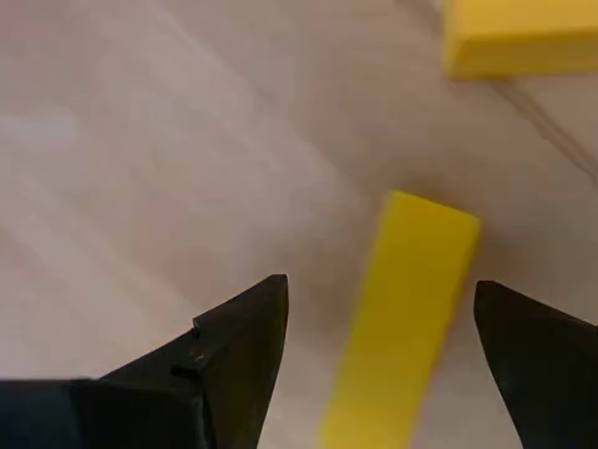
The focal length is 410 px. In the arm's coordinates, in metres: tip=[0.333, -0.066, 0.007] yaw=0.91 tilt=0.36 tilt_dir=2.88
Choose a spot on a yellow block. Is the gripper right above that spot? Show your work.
Yellow block: pixel (405, 313)
Where the gripper would land: (389, 298)
Gap right in the picture ≈ 0.004 m
Gap up in the picture ≈ -0.004 m
Picture right, in the arm's axes = (cos(yaw), sin(yaw)) = (cos(0.91), sin(0.91)) = (0.614, 0.790)
Picture up, in the arm's axes = (-sin(yaw), cos(yaw)) = (-0.790, 0.614)
Move = gap right · picture right + gap up · picture up = 0.004 · (0.614, 0.790) + (-0.004) · (-0.790, 0.614) = (0.006, 0.001) m
Goal = tip + move = (0.333, -0.066) + (0.006, 0.001) = (0.339, -0.065) m
Distance to move = √(0.006² + 0.001²) = 0.006 m
Lined up (within 0.02 m)? 0.006 < 0.02, so yes
